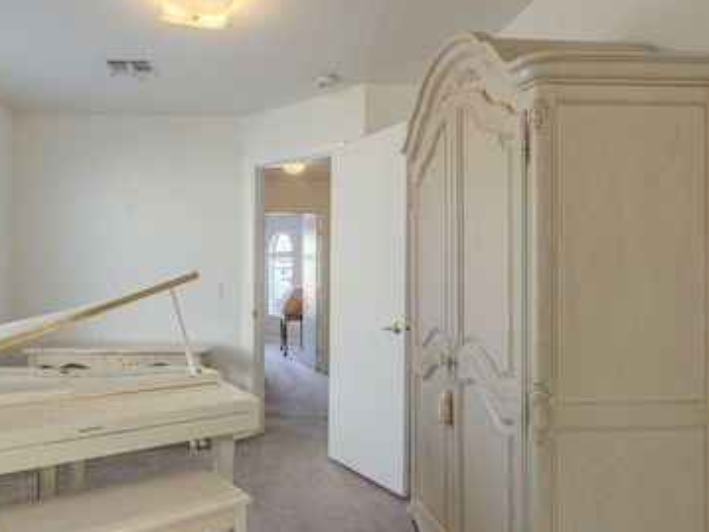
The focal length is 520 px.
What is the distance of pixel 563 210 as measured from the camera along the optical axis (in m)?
1.47

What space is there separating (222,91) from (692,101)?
2.67 metres

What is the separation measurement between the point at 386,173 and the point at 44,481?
228cm

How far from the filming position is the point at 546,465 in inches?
57.6

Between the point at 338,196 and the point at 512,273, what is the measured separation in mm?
1961

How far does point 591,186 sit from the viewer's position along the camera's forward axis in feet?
4.89

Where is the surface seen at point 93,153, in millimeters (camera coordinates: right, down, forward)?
(-2037, -877, 3730)

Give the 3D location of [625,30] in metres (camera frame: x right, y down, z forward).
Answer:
(0.87, -0.79, 1.94)

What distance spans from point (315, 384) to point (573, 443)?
4526 mm

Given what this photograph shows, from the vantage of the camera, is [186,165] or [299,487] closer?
[299,487]

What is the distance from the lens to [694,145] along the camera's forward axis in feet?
5.03

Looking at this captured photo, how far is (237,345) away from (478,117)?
277 cm

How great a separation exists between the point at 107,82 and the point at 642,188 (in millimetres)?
2979

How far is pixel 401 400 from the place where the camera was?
2.91 meters

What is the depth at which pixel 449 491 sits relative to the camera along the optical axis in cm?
194

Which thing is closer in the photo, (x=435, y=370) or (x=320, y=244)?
(x=435, y=370)

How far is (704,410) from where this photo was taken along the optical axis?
154cm

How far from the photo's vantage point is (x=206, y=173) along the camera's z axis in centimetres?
391

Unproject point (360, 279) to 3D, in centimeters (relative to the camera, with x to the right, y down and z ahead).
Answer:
(0, 9, 320)

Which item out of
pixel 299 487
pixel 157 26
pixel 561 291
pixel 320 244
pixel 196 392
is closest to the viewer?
pixel 561 291

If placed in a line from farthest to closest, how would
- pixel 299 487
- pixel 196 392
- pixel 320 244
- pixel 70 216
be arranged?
pixel 320 244 → pixel 70 216 → pixel 299 487 → pixel 196 392

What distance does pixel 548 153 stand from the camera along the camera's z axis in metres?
1.47

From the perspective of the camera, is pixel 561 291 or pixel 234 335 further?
pixel 234 335
